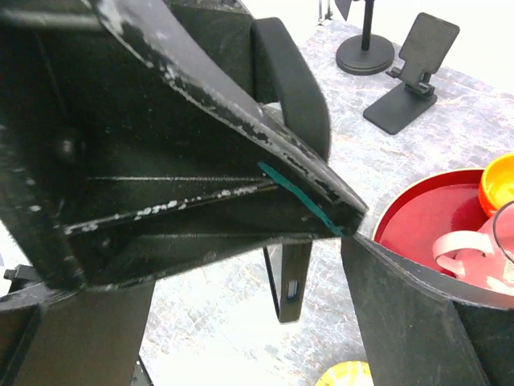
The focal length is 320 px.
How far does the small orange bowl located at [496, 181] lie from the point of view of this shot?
Approx. 402 mm
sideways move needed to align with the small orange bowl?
Right: 315 mm
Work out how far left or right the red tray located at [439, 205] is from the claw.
Right: 263 mm
